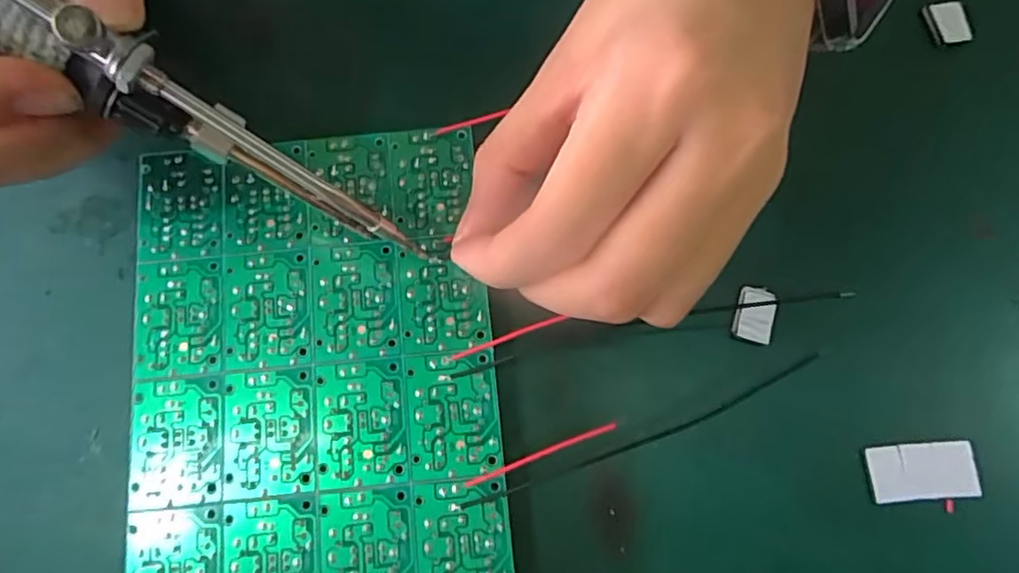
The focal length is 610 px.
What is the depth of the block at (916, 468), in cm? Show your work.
Edge pixels: (867, 476), (977, 467)
Physical size ≈ 3.2 cm
Size in pixels = √((977 - 867)² + (476 - 467)²) = 110 px
Depth = focal length · physical size / size in pixels = 610 · 3.2 / 110 = 17.7 cm
